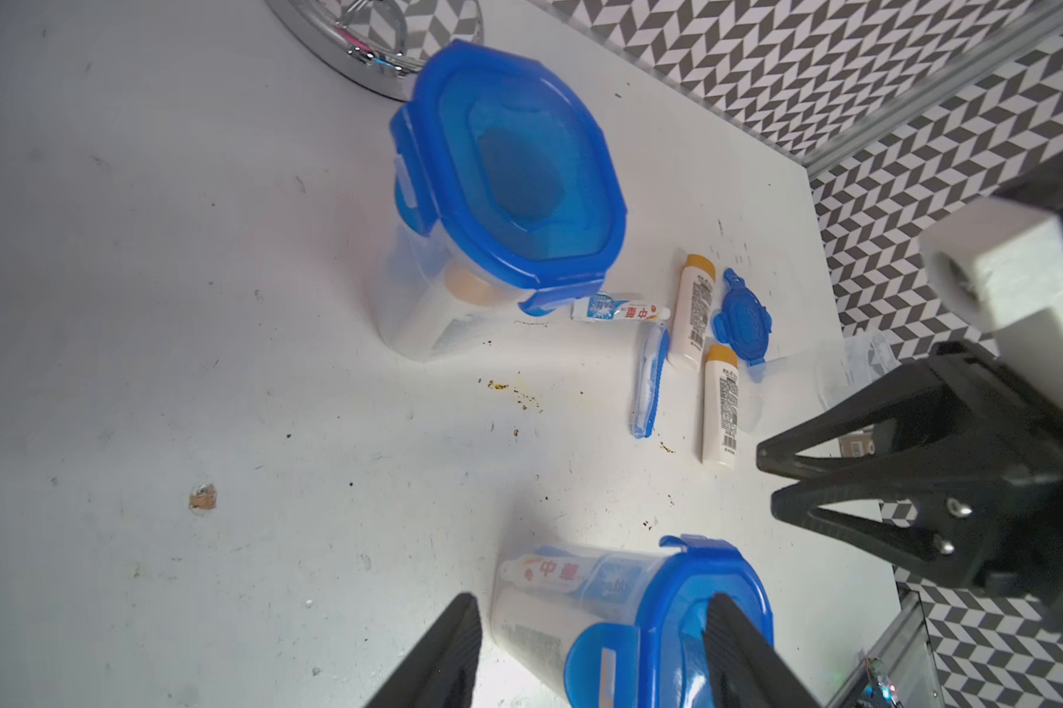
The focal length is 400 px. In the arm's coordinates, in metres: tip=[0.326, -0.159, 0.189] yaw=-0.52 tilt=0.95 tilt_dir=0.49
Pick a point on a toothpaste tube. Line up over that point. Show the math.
Toothpaste tube: pixel (593, 308)
Going straight down, the gripper lands at: (397, 547)
Offset right in the image ~ 0.135 m
Offset up in the image ~ 0.171 m
Image right, in the arm's axes = (cos(yaw), sin(yaw)) = (cos(-0.52), sin(-0.52)) = (0.868, -0.497)
Image up, in the arm's axes = (-sin(yaw), cos(yaw)) = (0.497, 0.868)
Move = offset right * image right + offset up * image up = 0.135 * (0.868, -0.497) + 0.171 * (0.497, 0.868) = (0.202, 0.081) m
Goal = tip + move = (0.326, -0.159) + (0.202, 0.081) = (0.528, -0.078) m
Distance to move = sqrt(0.202**2 + 0.081**2) = 0.218 m
Lined up to begin with (within 0.02 m)? 0.218 >= 0.02, so no
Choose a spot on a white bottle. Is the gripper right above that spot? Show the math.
White bottle: pixel (696, 281)
Going straight down, the gripper lands at: (397, 547)
Offset right in the image ~ 0.255 m
Offset up in the image ~ 0.227 m
Image right, in the arm's axes = (cos(yaw), sin(yaw)) = (cos(-0.52), sin(-0.52)) = (0.868, -0.497)
Image up, in the arm's axes = (-sin(yaw), cos(yaw)) = (0.497, 0.868)
Move = offset right * image right + offset up * image up = 0.255 * (0.868, -0.497) + 0.227 * (0.497, 0.868) = (0.334, 0.070) m
Goal = tip + move = (0.326, -0.159) + (0.334, 0.070) = (0.660, -0.089) m
Distance to move = sqrt(0.334**2 + 0.070**2) = 0.341 m
Lined up (within 0.02 m)? 0.341 >= 0.02, so no
